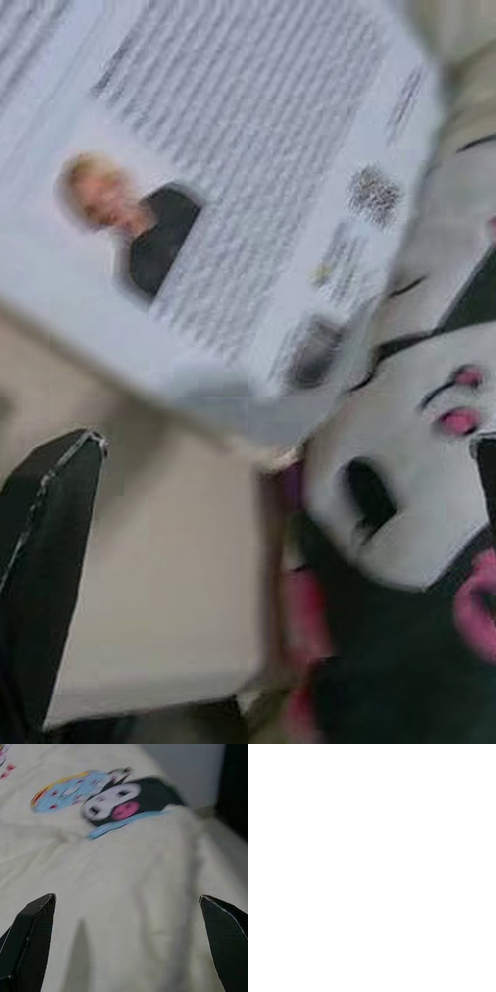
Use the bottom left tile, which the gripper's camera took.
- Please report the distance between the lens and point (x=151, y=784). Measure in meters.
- 0.409 m.
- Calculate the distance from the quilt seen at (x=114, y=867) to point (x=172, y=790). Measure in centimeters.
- 26.2 cm.
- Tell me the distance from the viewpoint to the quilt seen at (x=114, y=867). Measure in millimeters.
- 162 mm.
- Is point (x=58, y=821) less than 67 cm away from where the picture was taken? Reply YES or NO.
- YES.
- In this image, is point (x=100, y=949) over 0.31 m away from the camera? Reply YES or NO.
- NO.
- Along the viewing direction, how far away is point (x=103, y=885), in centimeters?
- 15.3 cm.
